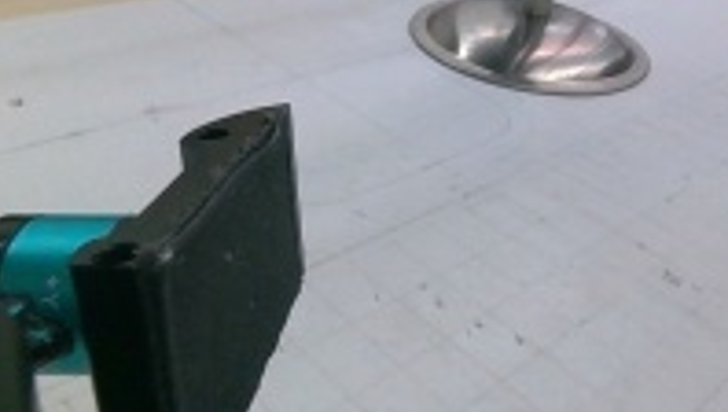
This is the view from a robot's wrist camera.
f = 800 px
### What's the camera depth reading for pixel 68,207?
~310 millimetres

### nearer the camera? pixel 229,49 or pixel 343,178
pixel 343,178

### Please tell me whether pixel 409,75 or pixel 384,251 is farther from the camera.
pixel 409,75

